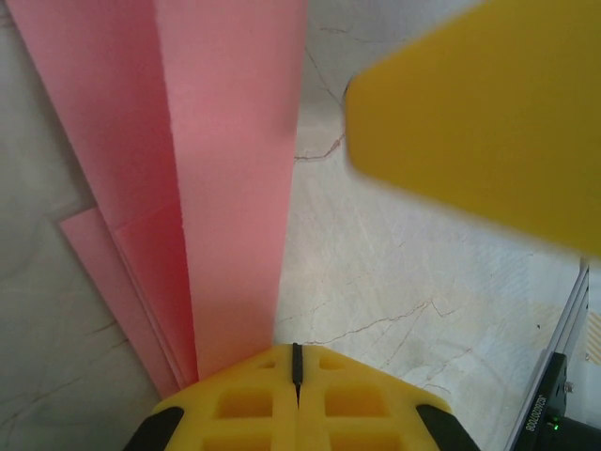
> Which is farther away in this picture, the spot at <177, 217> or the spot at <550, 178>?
the spot at <177, 217>
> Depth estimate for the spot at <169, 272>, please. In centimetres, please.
~6.9cm
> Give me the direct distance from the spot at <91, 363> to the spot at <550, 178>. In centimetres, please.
~7.3cm
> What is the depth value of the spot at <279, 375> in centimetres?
~7.4cm
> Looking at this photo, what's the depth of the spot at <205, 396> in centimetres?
~6.6cm
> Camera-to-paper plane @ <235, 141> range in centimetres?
~7.0cm
